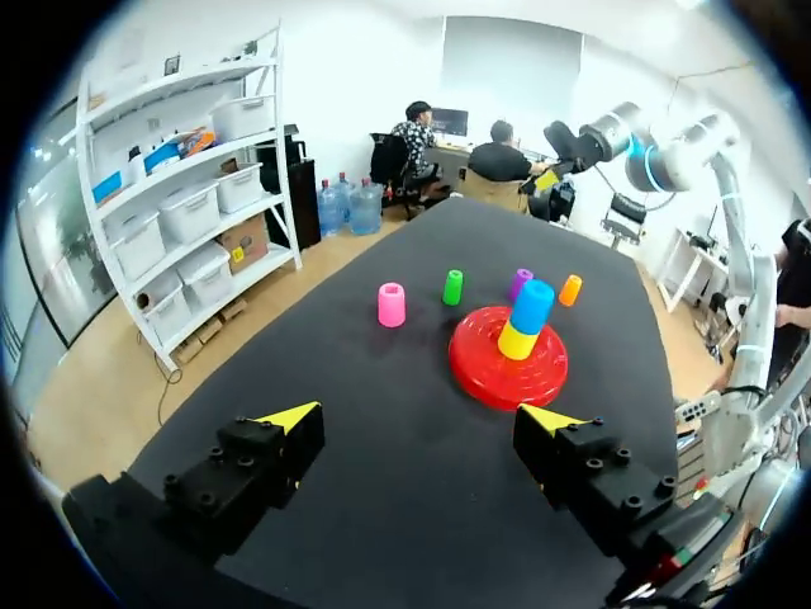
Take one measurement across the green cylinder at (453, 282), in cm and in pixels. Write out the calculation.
Real size ~ 5.5 cm
Edges: (450, 304), (456, 270)
Apparent size = sqrt((456 - 450)**2 + (304 - 270)**2) = 35 px
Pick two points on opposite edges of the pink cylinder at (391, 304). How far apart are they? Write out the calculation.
Real size ~ 6.2 cm
Edges: (391, 283), (391, 326)
Apparent size = 326 - 283 = 43 px
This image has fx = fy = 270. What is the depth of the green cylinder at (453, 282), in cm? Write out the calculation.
Distance = focal length * real size / apparent size = 270 * 5.5 / 35 = 42.4 cm
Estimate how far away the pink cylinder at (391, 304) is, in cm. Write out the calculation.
Distance = focal length * real size / apparent size = 270 * 6.2 / 43 = 38.9 cm
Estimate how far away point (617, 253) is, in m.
0.692
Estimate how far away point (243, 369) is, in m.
0.303
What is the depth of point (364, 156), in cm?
228.6
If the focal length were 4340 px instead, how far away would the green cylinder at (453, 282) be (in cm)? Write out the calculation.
Distance = focal length * real size / apparent size = 4340 * 5.5 / 35 = 682.0 cm
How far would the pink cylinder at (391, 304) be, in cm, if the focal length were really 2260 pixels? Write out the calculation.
Distance = focal length * real size / apparent size = 2260 * 6.2 / 43 = 325.9 cm
